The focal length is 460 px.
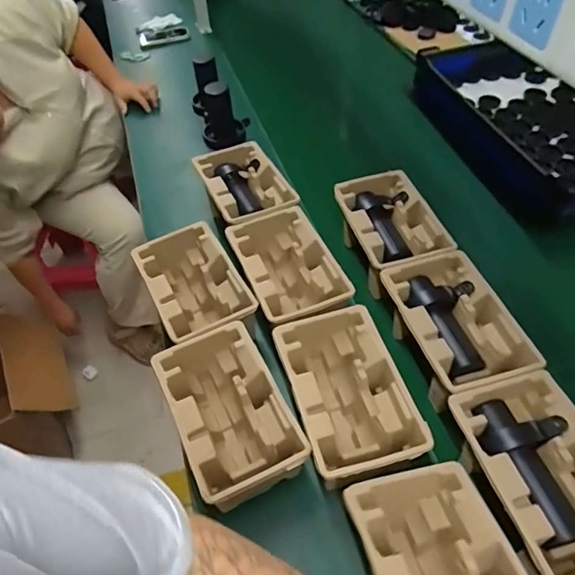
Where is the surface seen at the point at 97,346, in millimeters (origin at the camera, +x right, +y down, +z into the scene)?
(-672, 207, 1594)

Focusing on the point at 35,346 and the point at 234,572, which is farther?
the point at 35,346

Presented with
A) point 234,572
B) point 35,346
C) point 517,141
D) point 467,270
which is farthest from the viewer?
point 35,346

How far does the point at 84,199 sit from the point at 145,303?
1.139 feet

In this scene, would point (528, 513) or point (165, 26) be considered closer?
point (528, 513)

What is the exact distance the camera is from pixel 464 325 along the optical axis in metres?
0.722

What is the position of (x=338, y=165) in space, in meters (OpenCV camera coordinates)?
(0.218, -0.527, 2.007)

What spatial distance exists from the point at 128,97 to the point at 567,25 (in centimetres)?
125.7

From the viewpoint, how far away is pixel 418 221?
847mm

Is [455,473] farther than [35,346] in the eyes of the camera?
No

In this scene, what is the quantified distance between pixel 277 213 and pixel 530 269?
55.2 cm

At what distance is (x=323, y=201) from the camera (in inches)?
78.96

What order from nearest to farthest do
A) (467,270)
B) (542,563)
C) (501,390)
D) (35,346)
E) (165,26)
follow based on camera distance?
(542,563), (501,390), (467,270), (35,346), (165,26)

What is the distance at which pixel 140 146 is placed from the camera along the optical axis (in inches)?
51.10

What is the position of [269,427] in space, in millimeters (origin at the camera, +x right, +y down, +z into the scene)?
(-25, 187, 615)

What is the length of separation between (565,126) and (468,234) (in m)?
0.325

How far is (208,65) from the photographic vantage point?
1.104m

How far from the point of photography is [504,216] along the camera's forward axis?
1.123 m

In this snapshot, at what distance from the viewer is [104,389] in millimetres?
1567

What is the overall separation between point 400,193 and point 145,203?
0.743 metres

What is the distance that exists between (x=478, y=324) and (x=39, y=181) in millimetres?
1078

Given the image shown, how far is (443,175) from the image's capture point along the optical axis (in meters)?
1.582

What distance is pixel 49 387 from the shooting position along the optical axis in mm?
1453
